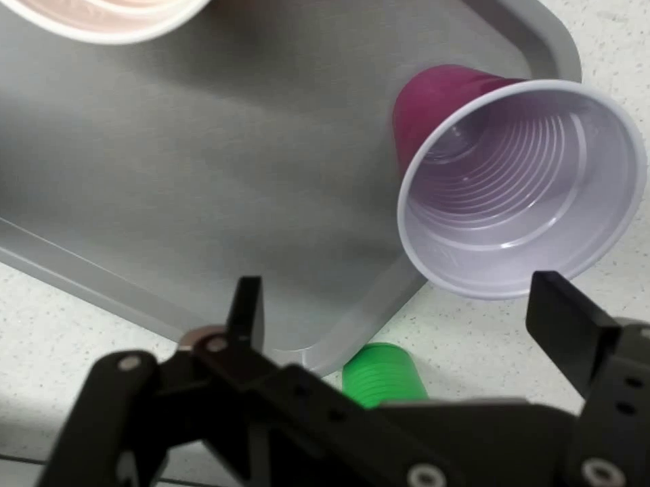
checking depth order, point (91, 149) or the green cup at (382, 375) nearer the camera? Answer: point (91, 149)
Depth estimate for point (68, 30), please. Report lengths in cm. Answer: 15.3cm
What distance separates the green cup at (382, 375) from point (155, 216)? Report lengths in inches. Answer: 7.6in
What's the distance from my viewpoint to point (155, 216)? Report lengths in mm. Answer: 319mm
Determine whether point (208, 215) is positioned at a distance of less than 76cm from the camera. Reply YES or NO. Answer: YES
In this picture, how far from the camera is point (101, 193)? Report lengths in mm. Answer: 309mm
